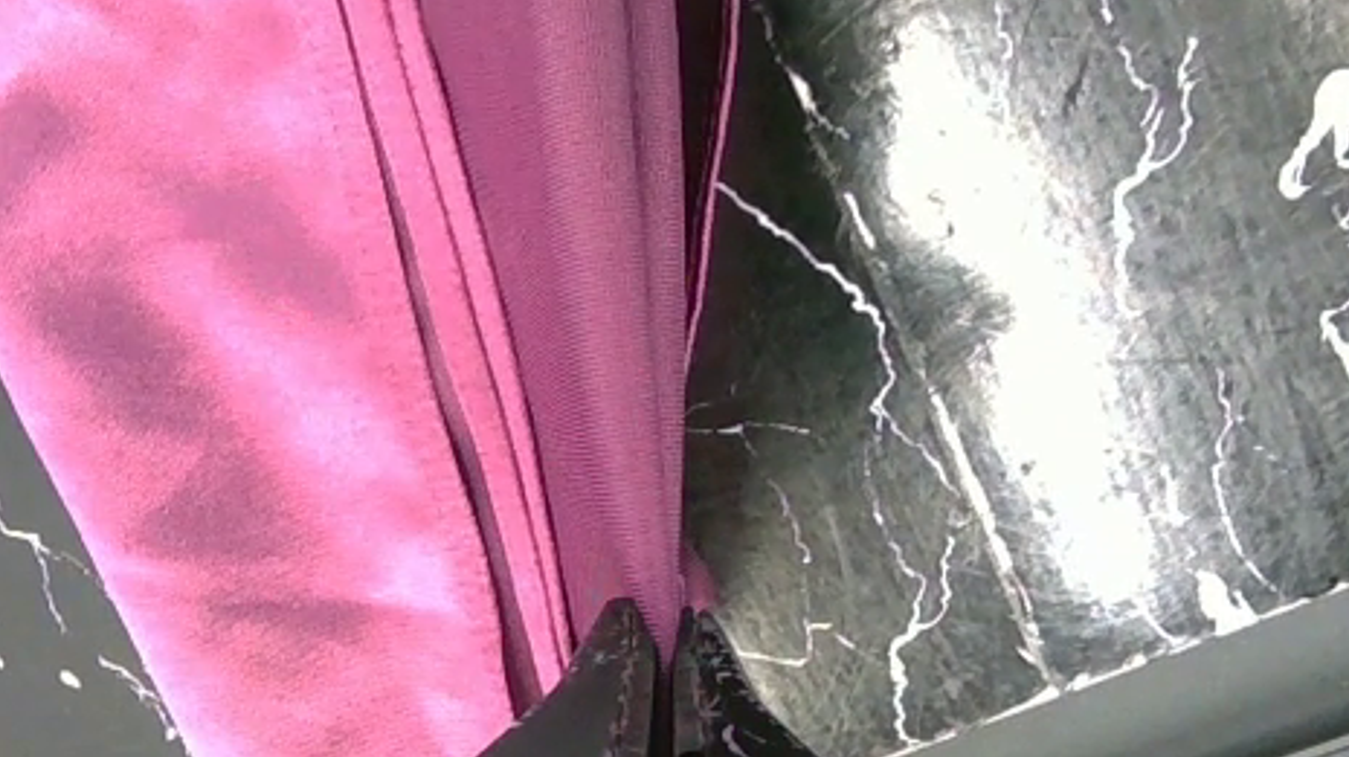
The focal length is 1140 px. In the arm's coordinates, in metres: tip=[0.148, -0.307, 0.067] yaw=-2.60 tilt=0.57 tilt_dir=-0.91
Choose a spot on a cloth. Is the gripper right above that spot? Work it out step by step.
Cloth: pixel (300, 143)
Spot straight below the gripper: (702, 505)
Offset right in the picture ≈ -0.064 m
Offset up in the picture ≈ 0.062 m
Picture right, in the arm's axes = (cos(yaw), sin(yaw)) = (cos(-2.60), sin(-2.60)) = (-0.857, -0.516)
Picture up, in the arm's axes = (-sin(yaw), cos(yaw)) = (0.516, -0.857)
Move = offset right × picture right + offset up × picture up = -0.064 × (-0.857, -0.516) + 0.062 × (0.516, -0.857) = (0.087, -0.020) m
New position = tip + move = (0.148, -0.307) + (0.087, -0.020) = (0.235, -0.327) m
Distance to move = √(0.087² + (-0.020)²) = 0.089 m
Lined up (within 0.02 m)? 0.089 ≥ 0.02, so no
